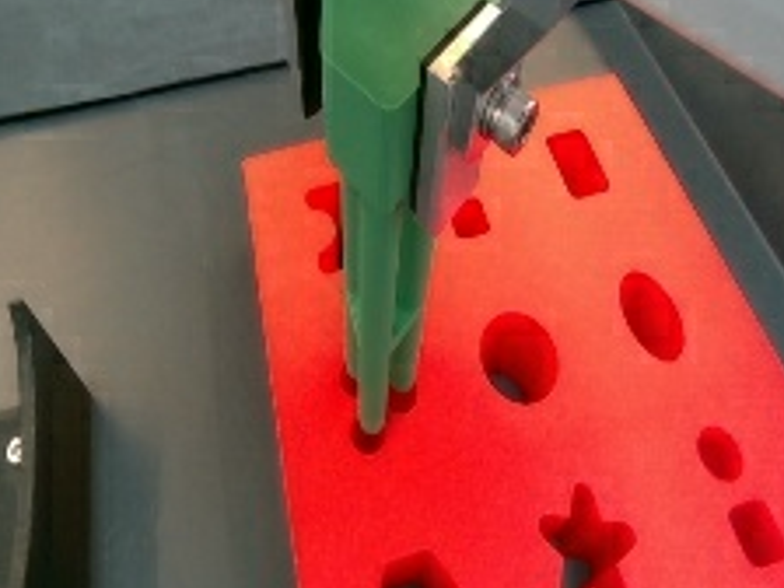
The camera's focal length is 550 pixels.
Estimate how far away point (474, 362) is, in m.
0.247
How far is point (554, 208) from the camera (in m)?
0.284
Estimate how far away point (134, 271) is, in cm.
32.7
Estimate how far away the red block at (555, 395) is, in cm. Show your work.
True size ≈ 22.4 cm
Edge pixels: (281, 432), (777, 367)
Apparent size = √((777 - 281)² + (432 - 367)²) = 500 px
Distance from the camera = focal length × true size / apparent size = 550 × 22.4 / 500 = 24.6 cm
